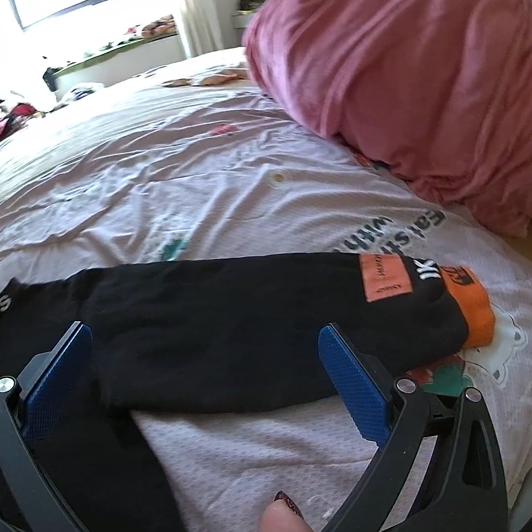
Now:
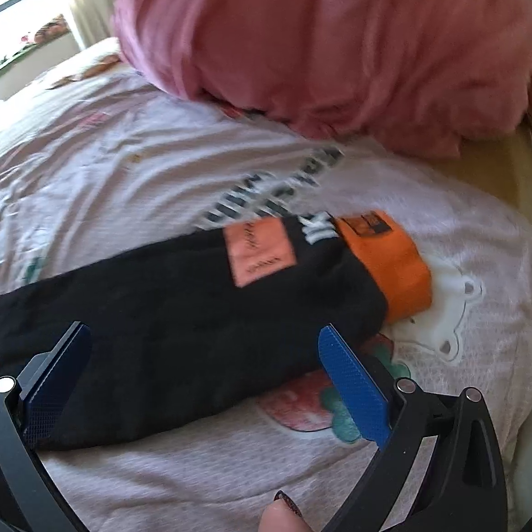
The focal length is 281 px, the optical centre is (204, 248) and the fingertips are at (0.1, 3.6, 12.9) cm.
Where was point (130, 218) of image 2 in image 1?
[277, 228]
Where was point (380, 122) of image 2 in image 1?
[475, 198]
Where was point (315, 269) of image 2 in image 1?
[425, 298]
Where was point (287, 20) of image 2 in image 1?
[426, 99]
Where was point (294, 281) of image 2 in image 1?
[409, 304]
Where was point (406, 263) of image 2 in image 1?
[480, 309]
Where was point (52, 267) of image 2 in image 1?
[195, 251]
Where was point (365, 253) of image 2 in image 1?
[457, 295]
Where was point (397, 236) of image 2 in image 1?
[477, 288]
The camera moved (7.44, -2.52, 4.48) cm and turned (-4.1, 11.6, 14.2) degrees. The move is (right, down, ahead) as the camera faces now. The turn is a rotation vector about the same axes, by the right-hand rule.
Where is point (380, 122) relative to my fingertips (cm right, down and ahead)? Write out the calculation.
Same point in image 1: (475, 198)
Lens distortion: too large to triangulate
Depth by eye ≈ 21.2 cm
Right of the camera ≈ 17.0 cm
Down from the camera ≈ -12.1 cm
From the fingertips = (right, down, depth) - fingertips = (17.0, -12.1, 21.2) - (0.1, 3.6, 12.9) = (16.9, -15.7, 8.3) cm
Between the fingers? no
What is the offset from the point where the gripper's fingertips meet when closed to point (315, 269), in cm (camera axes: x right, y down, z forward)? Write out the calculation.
Same point in image 1: (425, 298)
Lens distortion: too large to triangulate
Depth by eye ≈ 15.6 cm
Right of the camera ≈ 6.5 cm
Down from the camera ≈ 1.2 cm
From the fingertips = (right, down, depth) - fingertips = (6.5, 1.2, 15.6) - (0.1, 3.6, 12.9) = (6.4, -2.4, 2.7) cm
Between the fingers? no
